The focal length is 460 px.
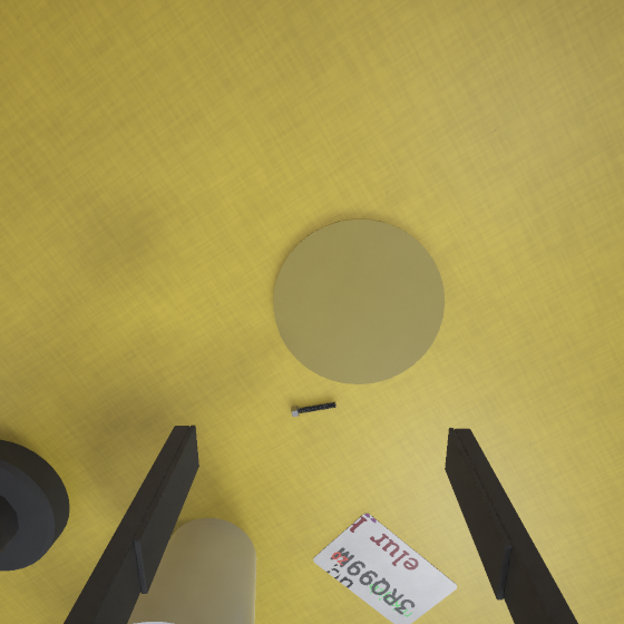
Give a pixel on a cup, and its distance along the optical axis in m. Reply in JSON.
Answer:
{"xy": [202, 577], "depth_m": 0.257}

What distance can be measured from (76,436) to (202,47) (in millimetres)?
244

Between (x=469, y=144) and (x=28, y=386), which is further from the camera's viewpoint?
(x=28, y=386)

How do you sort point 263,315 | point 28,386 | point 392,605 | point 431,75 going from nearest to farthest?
point 431,75, point 263,315, point 28,386, point 392,605

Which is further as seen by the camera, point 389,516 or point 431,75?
point 389,516

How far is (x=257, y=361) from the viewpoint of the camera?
27.9cm

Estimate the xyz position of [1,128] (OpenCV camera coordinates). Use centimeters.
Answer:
(-16.7, -9.9, 25.0)

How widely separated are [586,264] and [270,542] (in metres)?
0.26

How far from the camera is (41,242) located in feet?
0.87

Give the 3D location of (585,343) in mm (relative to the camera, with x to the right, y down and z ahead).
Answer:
(156, 18, 264)

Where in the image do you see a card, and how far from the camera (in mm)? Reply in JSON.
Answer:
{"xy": [384, 571], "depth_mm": 314}

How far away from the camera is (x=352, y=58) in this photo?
231mm

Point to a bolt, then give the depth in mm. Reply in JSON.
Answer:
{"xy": [312, 408], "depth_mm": 280}

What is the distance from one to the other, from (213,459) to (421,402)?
0.14 meters

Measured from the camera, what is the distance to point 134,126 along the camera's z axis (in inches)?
9.68

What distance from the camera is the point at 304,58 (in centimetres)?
23.2

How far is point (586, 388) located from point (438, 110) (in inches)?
7.05

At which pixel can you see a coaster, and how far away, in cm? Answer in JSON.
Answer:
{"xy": [359, 301], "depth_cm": 26.1}

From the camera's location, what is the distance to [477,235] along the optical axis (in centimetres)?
25.1

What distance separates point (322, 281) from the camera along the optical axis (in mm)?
259

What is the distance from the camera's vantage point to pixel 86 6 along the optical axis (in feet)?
0.76
